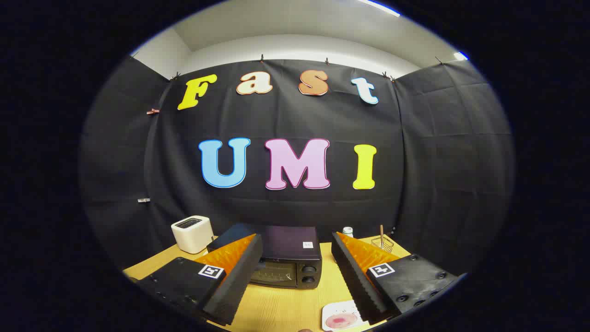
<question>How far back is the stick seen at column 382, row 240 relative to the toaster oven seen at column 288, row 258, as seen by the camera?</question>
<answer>20cm.</answer>
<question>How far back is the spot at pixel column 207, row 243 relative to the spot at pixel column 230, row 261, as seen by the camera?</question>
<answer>49cm.</answer>
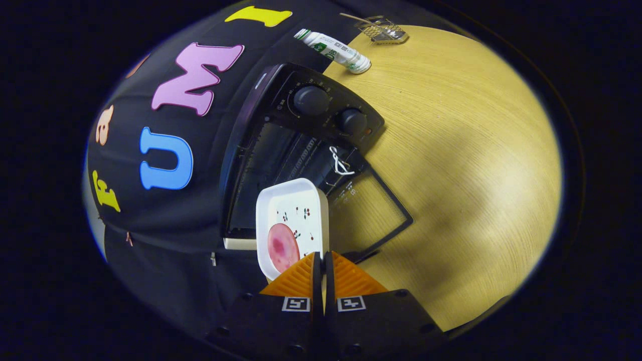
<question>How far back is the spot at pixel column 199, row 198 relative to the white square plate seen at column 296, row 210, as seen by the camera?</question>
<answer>47cm.</answer>
